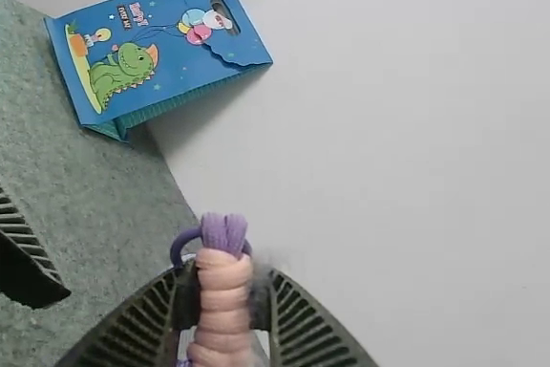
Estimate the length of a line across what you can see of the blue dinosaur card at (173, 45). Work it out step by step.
True size ≈ 26.7 cm
Edges: (65, 85), (248, 18)
Size in the image = √((248 − 65)² + (85 − 18)²) = 195 px
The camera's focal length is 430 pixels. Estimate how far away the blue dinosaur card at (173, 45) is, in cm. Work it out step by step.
Distance = focal length × true size / size in the image = 430 × 26.7 / 195 = 58.9 cm
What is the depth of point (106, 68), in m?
0.58
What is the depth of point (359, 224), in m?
0.52
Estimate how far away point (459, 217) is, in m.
0.47
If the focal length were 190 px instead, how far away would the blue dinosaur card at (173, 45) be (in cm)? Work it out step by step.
Distance = focal length × true size / size in the image = 190 × 26.7 / 195 = 26.0 cm
